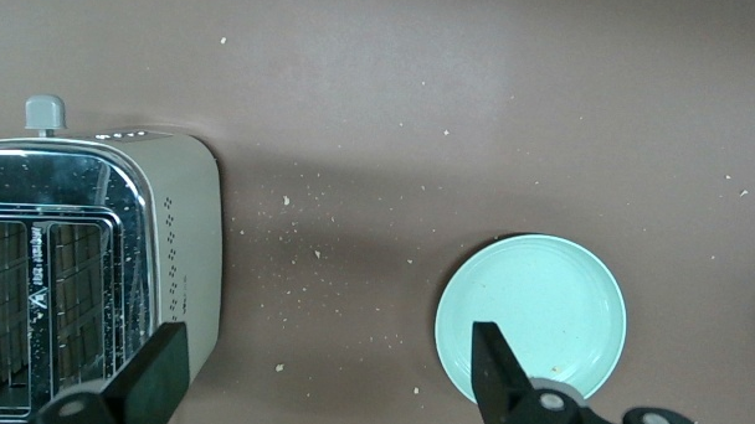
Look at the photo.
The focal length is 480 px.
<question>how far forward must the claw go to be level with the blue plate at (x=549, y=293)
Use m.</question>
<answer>0.337 m</answer>
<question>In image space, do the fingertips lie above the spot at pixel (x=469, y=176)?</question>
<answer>no</answer>
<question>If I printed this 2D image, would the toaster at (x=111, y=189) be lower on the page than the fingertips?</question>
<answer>no</answer>
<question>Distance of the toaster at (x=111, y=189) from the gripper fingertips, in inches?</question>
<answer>8.8 in</answer>
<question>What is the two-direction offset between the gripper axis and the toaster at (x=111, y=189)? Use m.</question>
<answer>0.157 m to the left / 0.023 m up</answer>
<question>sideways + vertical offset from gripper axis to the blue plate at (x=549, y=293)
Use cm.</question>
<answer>21.0 cm to the right / 12.0 cm down</answer>
